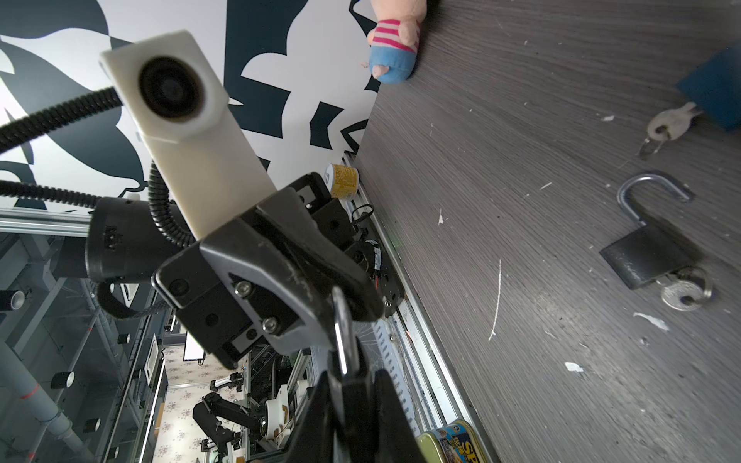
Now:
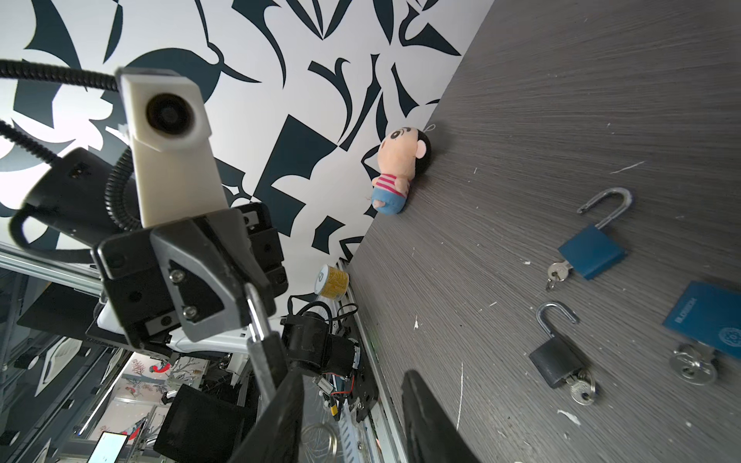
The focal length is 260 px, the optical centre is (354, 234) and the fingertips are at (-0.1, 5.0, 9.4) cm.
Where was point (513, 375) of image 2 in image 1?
[570, 272]
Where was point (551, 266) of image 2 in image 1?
[655, 117]
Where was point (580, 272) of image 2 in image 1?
[715, 120]
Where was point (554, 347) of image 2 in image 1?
[644, 239]
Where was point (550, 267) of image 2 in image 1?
[654, 119]
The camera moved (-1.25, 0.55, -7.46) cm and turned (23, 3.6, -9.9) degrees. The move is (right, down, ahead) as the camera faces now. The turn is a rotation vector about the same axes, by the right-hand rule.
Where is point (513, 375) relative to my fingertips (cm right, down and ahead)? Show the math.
Match in image 1: (570, 272)
Lens distortion: small, but non-square pixels can throw off triangulation
Depth by eye ≈ 25.9 cm
Right of the camera ≈ 16.0 cm
Down from the camera ≈ 13.2 cm
From the fingertips = (right, down, depth) - fingertips = (16.0, 13.2, 25.9) - (-0.1, 5.0, 9.4) = (16.1, 8.2, 16.5) cm
Would closing now pinch that exact spot? no
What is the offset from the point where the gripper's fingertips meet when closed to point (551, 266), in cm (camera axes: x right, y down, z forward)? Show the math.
Match in image 1: (655, 117)
Lens distortion: small
Corrected for the turn = (655, 117) rotated by (-23, -3.6, 9.9) degrees = (611, 276)
Disparity in x = 611 - 551 = 60 px
Pixels from centre = 611 - 354 = 257 px
Depth = (focal length · move right - pixels from centre · move ahead) / disparity = (260 · (-1.25) - 257 · (-7.46)) / 60 = (-325 - (-1917.22)) / 60 = 1592.22 / 60 = 26.5 cm
Right of the camera ≈ 20.1 cm
Down from the camera ≈ 3.1 cm
From the fingertips = (right, down, depth) - fingertips = (20.1, 3.1, 26.5) - (-0.1, 5.0, 9.4) = (20.2, -1.9, 17.1) cm
Would closing now pinch that exact spot? no
